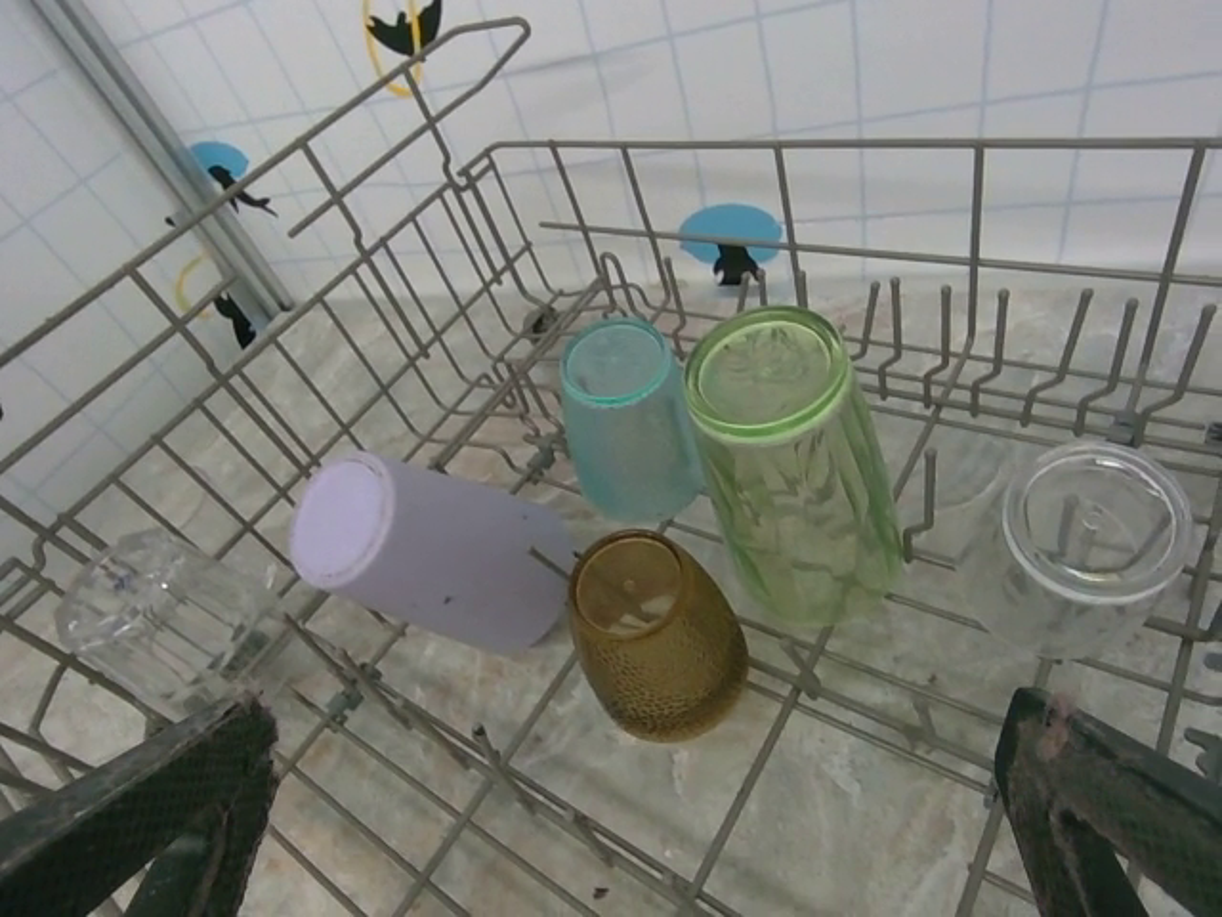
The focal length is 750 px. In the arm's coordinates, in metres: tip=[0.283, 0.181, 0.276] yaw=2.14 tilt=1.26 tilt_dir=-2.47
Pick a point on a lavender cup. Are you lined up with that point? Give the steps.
Lavender cup: at (430, 554)
Spot straight below the gripper: below the picture
Offset right in the picture ~ -0.129 m
Offset up in the picture ~ 0.155 m
Picture right, in the arm's axes = (cos(yaw), sin(yaw)) = (cos(2.14), sin(2.14)) = (-0.539, 0.842)
Picture up, in the arm's axes = (-sin(yaw), cos(yaw)) = (-0.842, -0.539)
Move = offset right * picture right + offset up * picture up = -0.129 * (-0.539, 0.842) + 0.155 * (-0.842, -0.539) = (-0.061, -0.192) m
New position = tip + move = (0.283, 0.181) + (-0.061, -0.192) = (0.222, -0.011) m
Length of the move = sqrt((-0.061)**2 + (-0.192)**2) = 0.201 m
Lined up (within 0.02 m)? 0.201 >= 0.02, so no
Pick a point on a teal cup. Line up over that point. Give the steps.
Teal cup: at (627, 411)
Spot straight below the gripper: below the picture
Offset right in the picture ~ -0.043 m
Offset up in the picture ~ 0.224 m
Picture right, in the arm's axes = (cos(yaw), sin(yaw)) = (cos(2.14), sin(2.14)) = (-0.539, 0.842)
Picture up, in the arm's axes = (-sin(yaw), cos(yaw)) = (-0.842, -0.539)
Move = offset right * picture right + offset up * picture up = -0.043 * (-0.539, 0.842) + 0.224 * (-0.842, -0.539) = (-0.165, -0.157) m
New position = tip + move = (0.283, 0.181) + (-0.165, -0.157) = (0.118, 0.024) m
Length of the move = sqrt((-0.165)**2 + (-0.157)**2) = 0.228 m
Lined up before moving (within 0.02 m)? 0.228 >= 0.02, so no
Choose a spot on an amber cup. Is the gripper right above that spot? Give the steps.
Amber cup: at (659, 631)
Spot straight below the gripper: below the picture
Offset right in the picture ~ -0.034 m
Offset up in the picture ~ 0.112 m
Picture right, in the arm's axes = (cos(yaw), sin(yaw)) = (cos(2.14), sin(2.14)) = (-0.539, 0.842)
Picture up, in the arm's axes = (-sin(yaw), cos(yaw)) = (-0.842, -0.539)
Move = offset right * picture right + offset up * picture up = -0.034 * (-0.539, 0.842) + 0.112 * (-0.842, -0.539) = (-0.076, -0.089) m
New position = tip + move = (0.283, 0.181) + (-0.076, -0.089) = (0.207, 0.092) m
Length of the move = sqrt((-0.076)**2 + (-0.089)**2) = 0.117 m
Lined up (within 0.02 m)? 0.117 >= 0.02, so no
